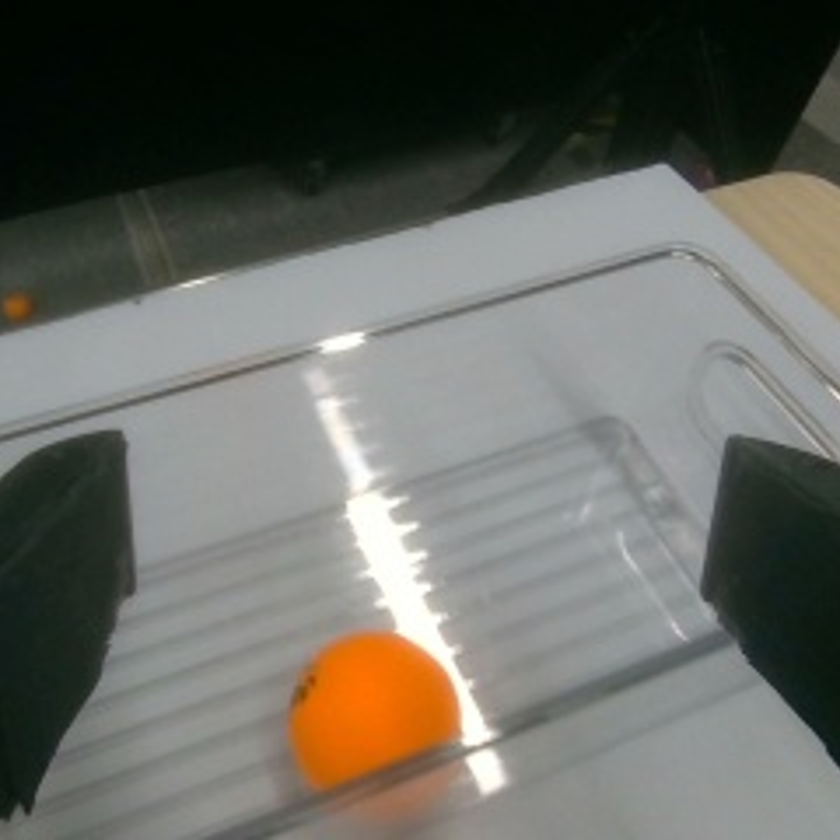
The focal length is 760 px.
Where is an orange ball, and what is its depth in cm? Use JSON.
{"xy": [372, 712], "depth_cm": 16.2}
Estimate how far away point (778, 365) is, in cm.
19.1
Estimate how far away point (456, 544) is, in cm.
22.9
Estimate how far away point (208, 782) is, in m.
0.188
